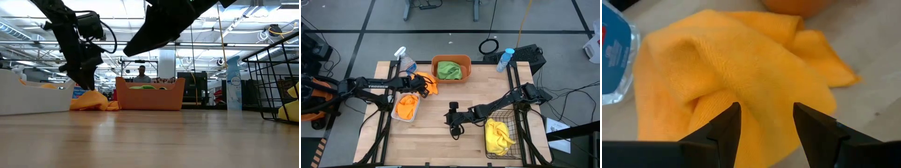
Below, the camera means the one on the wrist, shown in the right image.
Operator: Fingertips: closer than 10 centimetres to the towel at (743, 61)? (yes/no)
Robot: Yes
